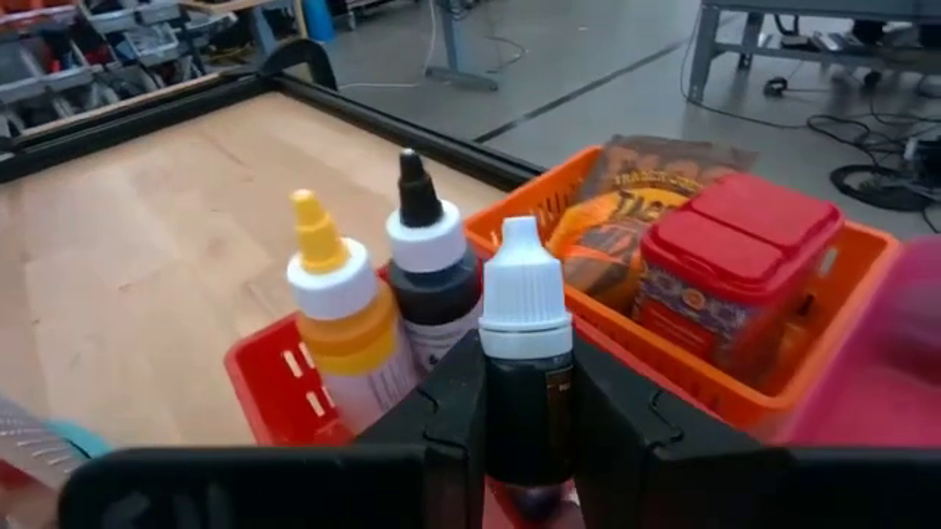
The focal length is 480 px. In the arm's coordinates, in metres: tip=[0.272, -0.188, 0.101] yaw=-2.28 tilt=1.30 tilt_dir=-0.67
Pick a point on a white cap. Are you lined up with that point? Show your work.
White cap: at (525, 346)
Spot straight below the gripper: (518, 346)
Offset right in the picture ≈ 0.001 m
Offset up in the picture ≈ -0.015 m
Picture right, in the arm's axes = (cos(yaw), sin(yaw)) = (cos(-2.28), sin(-2.28)) = (-0.651, -0.759)
Picture up, in the arm's axes = (-sin(yaw), cos(yaw)) = (0.759, -0.651)
Move = offset right × picture right + offset up × picture up = 0.001 × (-0.651, -0.759) + (-0.015) × (0.759, -0.651) = (-0.012, 0.009) m
Goal = tip + move = (0.272, -0.188) + (-0.012, 0.009) = (0.260, -0.179) m
Length of the move = √((-0.012)² + 0.009²) = 0.015 m
Lined up (within 0.02 m)? 0.015 < 0.02, so yes
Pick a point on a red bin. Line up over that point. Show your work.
Red bin: at (268, 376)
Spot straight below the gripper: (518, 346)
Offset right in the picture ≈ -0.102 m
Offset up in the picture ≈ 0.051 m, after correcting for the viewing angle (in raw pixels, the point is below the landing spot)
Picture right, in the arm's axes = (cos(yaw), sin(yaw)) = (cos(-2.28), sin(-2.28)) = (-0.651, -0.759)
Picture up, in the arm's axes = (-sin(yaw), cos(yaw)) = (0.759, -0.651)
Move = offset right × picture right + offset up × picture up = -0.102 × (-0.651, -0.759) + 0.051 × (0.759, -0.651) = (0.105, 0.044) m
Goal = tip + move = (0.272, -0.188) + (0.105, 0.044) = (0.377, -0.144) m
Length of the move = √(0.105² + 0.044²) = 0.114 m
Lined up before the move (within 0.02 m)? 0.114 ≥ 0.02, so no
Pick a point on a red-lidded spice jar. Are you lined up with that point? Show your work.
Red-lidded spice jar: at (735, 265)
Spot straight below the gripper: (518, 346)
Offset right in the picture ≈ 0.071 m
Offset up in the picture ≈ 0.045 m
Picture right, in the arm's axes = (cos(yaw), sin(yaw)) = (cos(-2.28), sin(-2.28)) = (-0.651, -0.759)
Picture up, in the arm's axes = (-sin(yaw), cos(yaw)) = (0.759, -0.651)
Move = offset right × picture right + offset up × picture up = 0.071 × (-0.651, -0.759) + 0.045 × (0.759, -0.651) = (-0.012, -0.083) m
Goal = tip + move = (0.272, -0.188) + (-0.012, -0.083) = (0.260, -0.271) m
Length of the move = √((-0.012)² + (-0.083)²) = 0.084 m
Lined up (within 0.02 m)? 0.084 ≥ 0.02, so no
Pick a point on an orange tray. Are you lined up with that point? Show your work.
Orange tray: at (831, 287)
Spot straight below the gripper: (518, 346)
Offset right in the picture ≈ 0.141 m
Offset up in the picture ≈ 0.088 m
Picture right, in the arm's axes = (cos(yaw), sin(yaw)) = (cos(-2.28), sin(-2.28)) = (-0.651, -0.759)
Picture up, in the arm's axes = (-sin(yaw), cos(yaw)) = (0.759, -0.651)
Move = offset right × picture right + offset up × picture up = 0.141 × (-0.651, -0.759) + 0.088 × (0.759, -0.651) = (-0.025, -0.164) m
Goal = tip + move = (0.272, -0.188) + (-0.025, -0.164) = (0.247, -0.352) m
Length of the move = √((-0.025)² + (-0.164)²) = 0.166 m
Lined up (within 0.02 m)? 0.166 ≥ 0.02, so no
